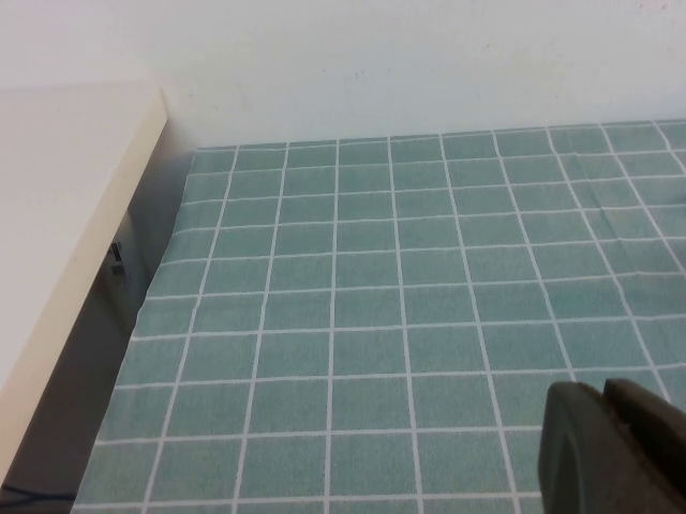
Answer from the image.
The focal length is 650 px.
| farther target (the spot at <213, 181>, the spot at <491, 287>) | spot at <213, 181> |
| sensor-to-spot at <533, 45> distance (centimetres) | 56.1 |
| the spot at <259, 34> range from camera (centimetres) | 55.3 |
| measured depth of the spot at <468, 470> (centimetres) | 34.2 |
